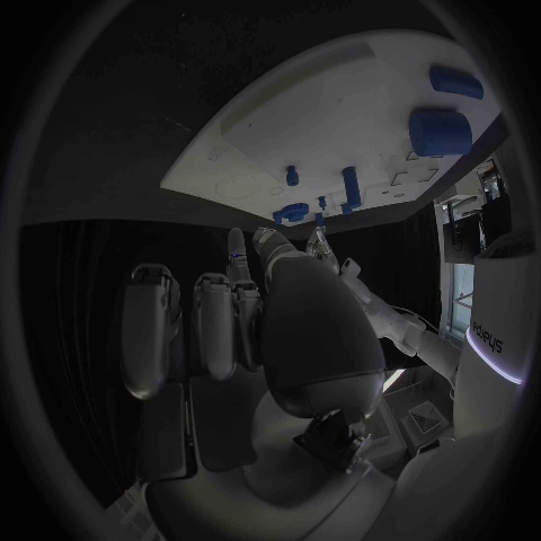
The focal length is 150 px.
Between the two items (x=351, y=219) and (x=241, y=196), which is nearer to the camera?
(x=241, y=196)

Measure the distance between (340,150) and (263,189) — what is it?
0.409 feet

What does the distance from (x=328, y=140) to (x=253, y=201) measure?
0.164m

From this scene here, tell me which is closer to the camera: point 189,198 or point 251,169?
point 251,169

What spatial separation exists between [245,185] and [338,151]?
12.5 centimetres

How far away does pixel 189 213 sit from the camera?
0.259 meters

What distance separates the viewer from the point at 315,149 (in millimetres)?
117

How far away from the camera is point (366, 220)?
0.501 meters

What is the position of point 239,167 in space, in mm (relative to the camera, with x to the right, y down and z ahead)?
(-31, -92, 154)

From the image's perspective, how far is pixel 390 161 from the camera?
0.140 metres

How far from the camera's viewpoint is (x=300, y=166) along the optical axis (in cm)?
14.2

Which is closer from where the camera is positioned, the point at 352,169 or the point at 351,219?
the point at 352,169

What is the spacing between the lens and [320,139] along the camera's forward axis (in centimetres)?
10.4

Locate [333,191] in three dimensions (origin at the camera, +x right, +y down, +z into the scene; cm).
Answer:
(11.7, -11.2, 24.1)

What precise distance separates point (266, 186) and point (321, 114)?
13.4 cm

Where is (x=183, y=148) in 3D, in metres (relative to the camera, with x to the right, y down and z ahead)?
(-0.081, -0.094, 0.114)

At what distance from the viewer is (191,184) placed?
16.4 cm

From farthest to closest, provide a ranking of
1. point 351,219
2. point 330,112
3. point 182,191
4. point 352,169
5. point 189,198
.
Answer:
1. point 351,219
2. point 189,198
3. point 182,191
4. point 352,169
5. point 330,112

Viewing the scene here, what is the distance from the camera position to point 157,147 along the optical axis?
100 millimetres

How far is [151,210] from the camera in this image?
20.3cm

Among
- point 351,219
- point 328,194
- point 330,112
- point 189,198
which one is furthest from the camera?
point 351,219

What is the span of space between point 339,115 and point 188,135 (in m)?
0.124

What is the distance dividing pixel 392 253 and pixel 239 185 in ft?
4.777
